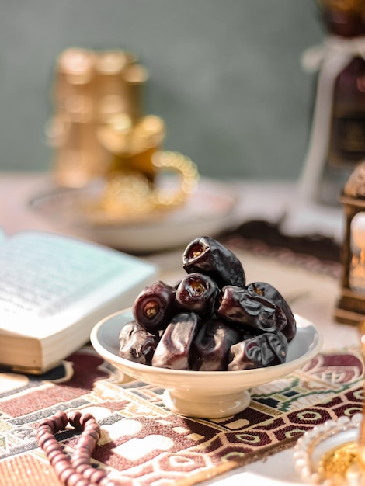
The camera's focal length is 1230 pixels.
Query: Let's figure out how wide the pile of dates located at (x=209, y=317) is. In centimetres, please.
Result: 10 cm
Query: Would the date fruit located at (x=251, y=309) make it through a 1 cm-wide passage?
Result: No
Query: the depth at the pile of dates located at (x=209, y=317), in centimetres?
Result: 70 cm
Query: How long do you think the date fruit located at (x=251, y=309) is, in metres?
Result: 0.04 m
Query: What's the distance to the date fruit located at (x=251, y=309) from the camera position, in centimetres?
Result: 70 cm
